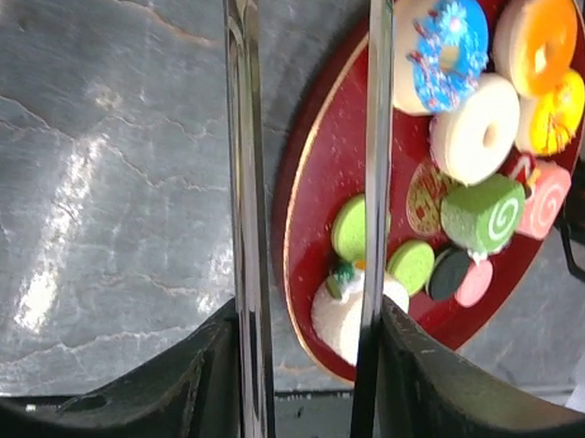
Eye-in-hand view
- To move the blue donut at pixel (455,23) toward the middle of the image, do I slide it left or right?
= left
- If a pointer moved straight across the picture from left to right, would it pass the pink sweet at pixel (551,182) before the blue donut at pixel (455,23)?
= no
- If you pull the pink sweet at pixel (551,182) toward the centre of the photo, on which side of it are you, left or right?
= left
